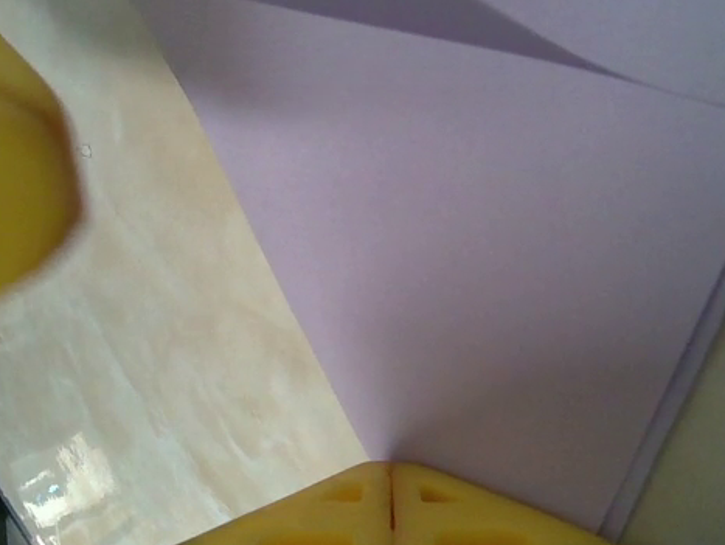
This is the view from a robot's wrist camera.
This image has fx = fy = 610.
Question: The spot at pixel (527, 342) vs the spot at pixel (247, 78): is the first one farther from the camera? True or false?
Answer: false

Question: Camera-to-soft curve at (511, 241) range? Tell me briefly.
Answer: About 2.8 inches from the camera.

Question: Judge whether the spot at pixel (193, 72) lies more than 2.5 inches away from the camera. True or false?
Answer: true

Question: Estimate depth: the spot at pixel (460, 395). Tell me briefly.
Answer: About 3.2 inches.

Question: Judging from the image, how far is the spot at pixel (221, 157) from the soft curve at (511, 241)? Tell me briefly.
Answer: Roughly 2.3 inches in a straight line.

Question: how far away is the spot at pixel (221, 157) from the camera in this shot
Tell me briefly.
Answer: I'd estimate 4.2 inches.

Question: Can you tell how far the spot at pixel (205, 340) is from the camera? Tell me briefly.
Answer: Somewhere near 4.9 inches.

